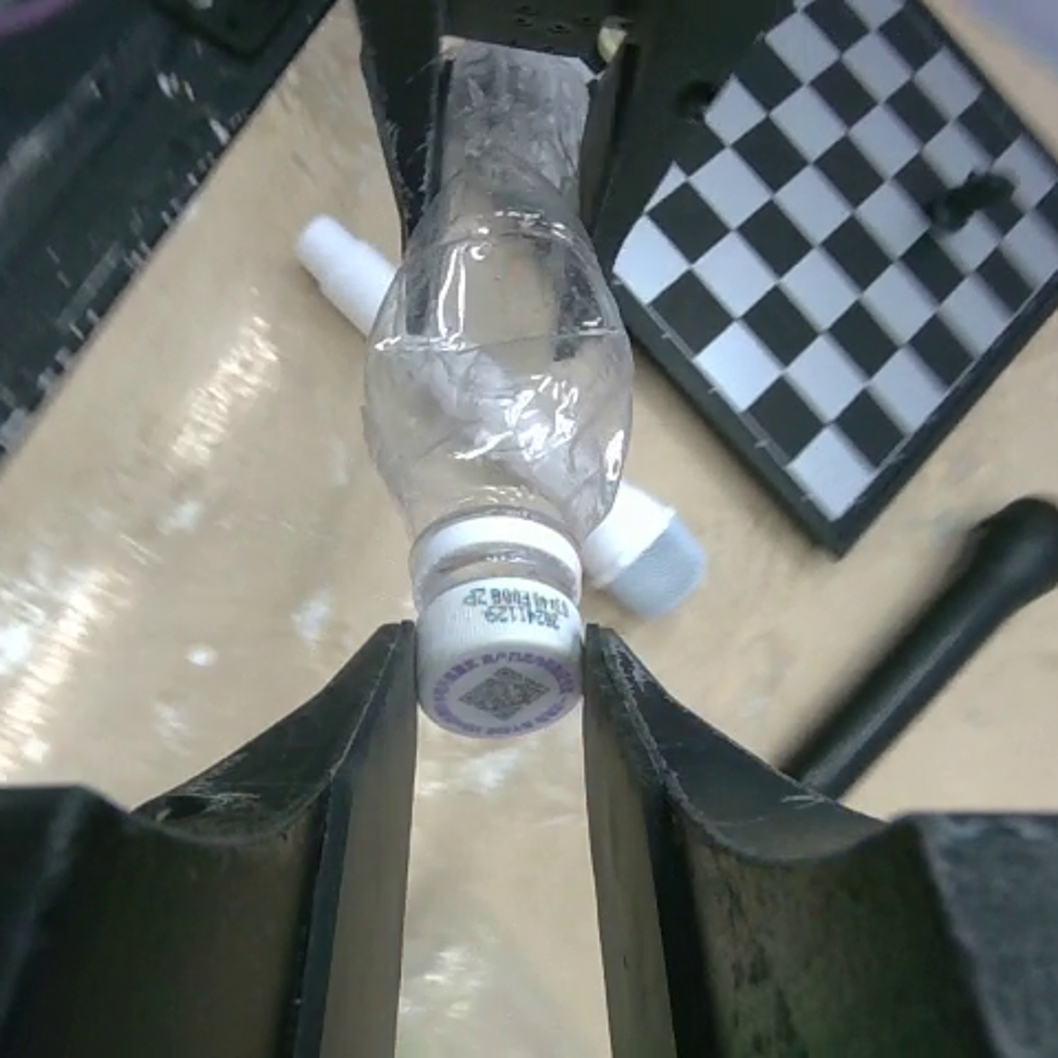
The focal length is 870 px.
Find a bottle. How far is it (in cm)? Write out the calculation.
Pixel: (499, 369)
Endpoints: (367, 435), (625, 447)
Size in the image = sqrt((625 - 367)^2 + (447 - 435)^2) = 258 px
True size ≈ 5.2 cm
Distance from the camera = focal length * true size / size in the image = 870 * 5.2 / 258 = 17.5 cm
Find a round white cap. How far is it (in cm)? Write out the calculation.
Pixel: (499, 638)
Endpoints: (417, 657), (580, 657)
Size in the image = 580 - 417 = 163 px
True size ≈ 2.7 cm
Distance from the camera = focal length * true size / size in the image = 870 * 2.7 / 163 = 14.4 cm
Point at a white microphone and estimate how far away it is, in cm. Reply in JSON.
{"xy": [646, 556], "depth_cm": 36.8}
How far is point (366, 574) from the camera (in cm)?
38.0
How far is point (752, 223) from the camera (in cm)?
45.0
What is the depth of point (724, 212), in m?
0.447
